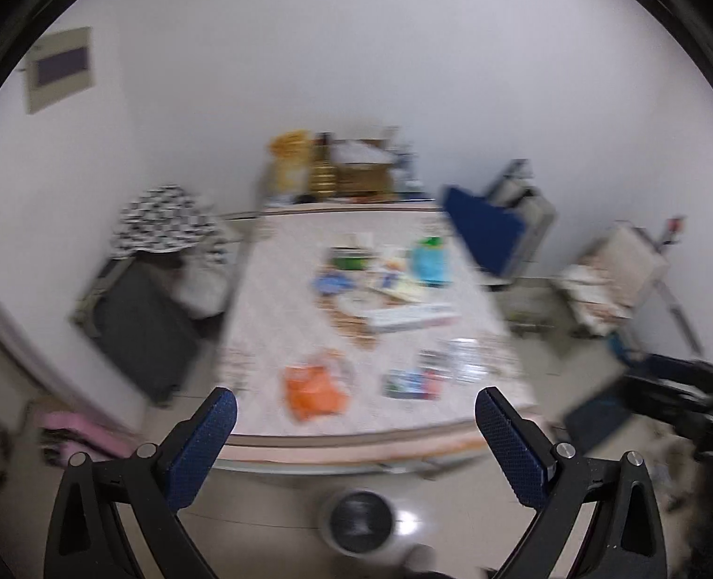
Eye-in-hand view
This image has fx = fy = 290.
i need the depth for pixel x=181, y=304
~111.7 cm
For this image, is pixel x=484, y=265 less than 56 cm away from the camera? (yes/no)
no
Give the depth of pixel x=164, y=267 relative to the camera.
~108.4 cm
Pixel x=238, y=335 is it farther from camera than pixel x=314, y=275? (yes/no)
no
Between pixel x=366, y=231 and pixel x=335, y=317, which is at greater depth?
pixel x=366, y=231
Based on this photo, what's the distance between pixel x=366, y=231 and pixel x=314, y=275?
~26.5 cm
